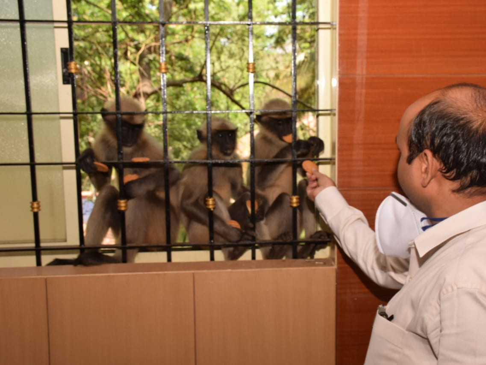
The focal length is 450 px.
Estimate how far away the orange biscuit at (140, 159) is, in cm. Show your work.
Edges: (131, 159), (150, 159)
True size ≈ 10.9 cm
Apparent size = 150 - 131 = 19 px
Depth = focal length × true size / apparent size = 450 × 10.9 / 19 = 258.2 cm
